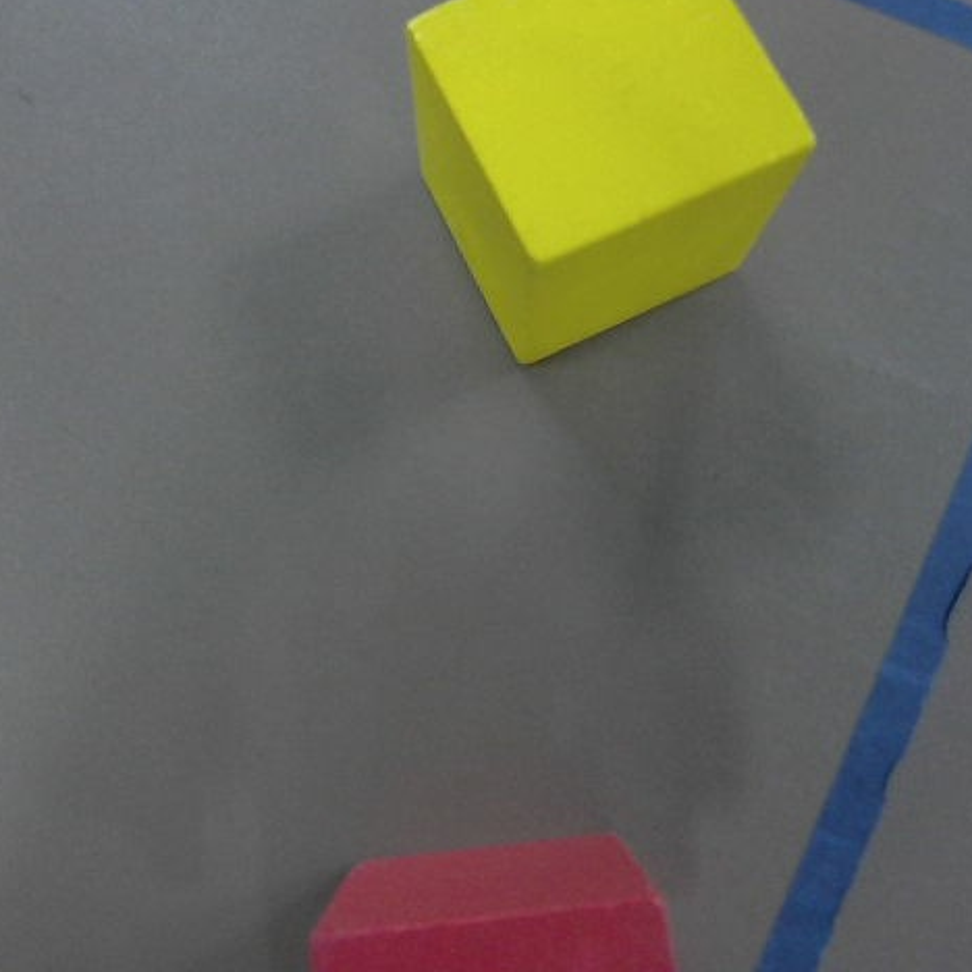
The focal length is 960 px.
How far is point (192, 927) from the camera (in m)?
0.18
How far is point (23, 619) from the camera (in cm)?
19.6
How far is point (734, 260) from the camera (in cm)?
19.5
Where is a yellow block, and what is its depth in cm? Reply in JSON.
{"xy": [613, 136], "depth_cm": 15.6}
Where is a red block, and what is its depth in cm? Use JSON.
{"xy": [572, 904], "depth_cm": 13.6}
